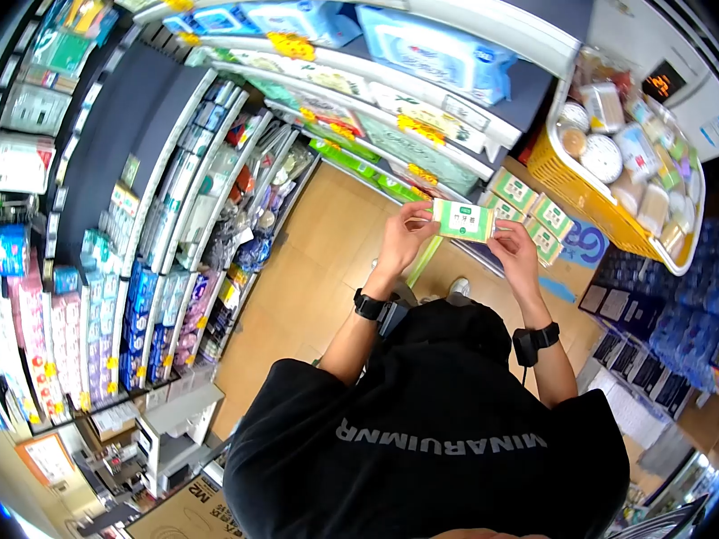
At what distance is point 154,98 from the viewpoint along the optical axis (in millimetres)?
744

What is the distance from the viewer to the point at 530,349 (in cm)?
39.0

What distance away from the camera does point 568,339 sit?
1.34m

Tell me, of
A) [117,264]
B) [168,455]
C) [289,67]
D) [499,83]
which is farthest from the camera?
[168,455]

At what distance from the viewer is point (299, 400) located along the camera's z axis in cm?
34.3

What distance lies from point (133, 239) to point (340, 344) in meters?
0.95

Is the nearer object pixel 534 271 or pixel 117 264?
pixel 534 271

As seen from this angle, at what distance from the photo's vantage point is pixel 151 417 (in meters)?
1.41

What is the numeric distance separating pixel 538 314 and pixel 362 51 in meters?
0.49

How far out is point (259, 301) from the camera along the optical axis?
1814 millimetres

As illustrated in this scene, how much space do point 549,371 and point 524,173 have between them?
0.49m

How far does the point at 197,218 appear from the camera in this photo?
3.647 feet

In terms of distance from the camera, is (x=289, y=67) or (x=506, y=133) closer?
(x=506, y=133)

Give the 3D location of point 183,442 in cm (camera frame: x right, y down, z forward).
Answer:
(-174.9, 172.7, 195.5)

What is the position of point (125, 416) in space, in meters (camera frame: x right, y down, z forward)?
(-1.285, 0.812, 0.948)

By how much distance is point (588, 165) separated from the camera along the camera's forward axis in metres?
0.31

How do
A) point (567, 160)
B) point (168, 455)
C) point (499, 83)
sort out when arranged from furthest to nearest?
point (168, 455)
point (567, 160)
point (499, 83)

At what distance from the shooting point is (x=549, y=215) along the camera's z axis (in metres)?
0.58

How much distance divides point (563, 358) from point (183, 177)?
1.33 m

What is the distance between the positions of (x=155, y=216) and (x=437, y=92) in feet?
4.12

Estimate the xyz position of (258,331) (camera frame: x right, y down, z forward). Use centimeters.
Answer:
(-70.8, 44.0, 184.1)

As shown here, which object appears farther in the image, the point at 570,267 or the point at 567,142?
the point at 570,267

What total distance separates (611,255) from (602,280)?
174 millimetres
